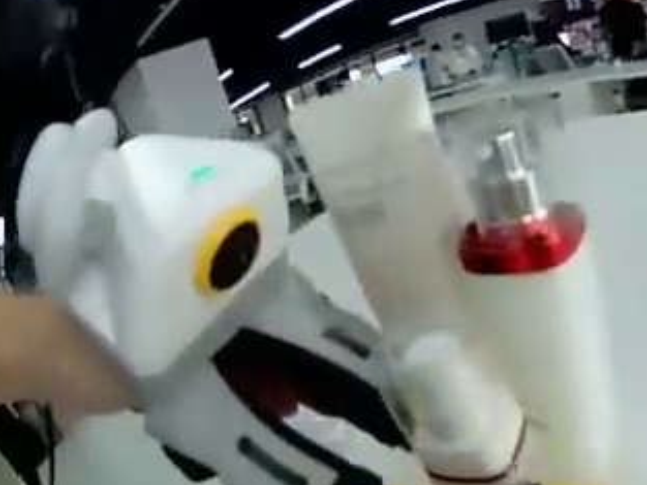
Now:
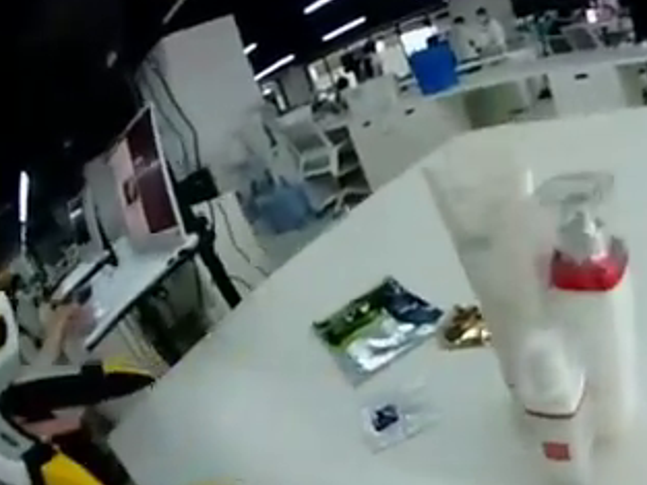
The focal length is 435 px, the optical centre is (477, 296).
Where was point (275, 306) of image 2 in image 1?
hidden
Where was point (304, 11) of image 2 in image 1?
[280, 36]
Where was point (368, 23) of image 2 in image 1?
[344, 52]
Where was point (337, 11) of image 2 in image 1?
[313, 38]
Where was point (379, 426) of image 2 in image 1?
hidden
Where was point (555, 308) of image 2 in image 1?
[475, 302]
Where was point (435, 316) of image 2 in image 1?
hidden
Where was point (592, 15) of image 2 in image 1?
[565, 38]
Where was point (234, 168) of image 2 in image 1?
hidden
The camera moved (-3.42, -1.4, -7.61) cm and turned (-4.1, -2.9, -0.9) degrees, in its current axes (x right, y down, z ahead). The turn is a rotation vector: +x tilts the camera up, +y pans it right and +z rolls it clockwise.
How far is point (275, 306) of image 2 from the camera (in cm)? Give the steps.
Match in image 1: hidden, so can't triangulate
Depth ~ 59.6 cm
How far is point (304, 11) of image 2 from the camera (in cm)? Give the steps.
Match in image 1: (280, 36)
Lens distortion: too large to triangulate
Depth ~ 413.9 cm
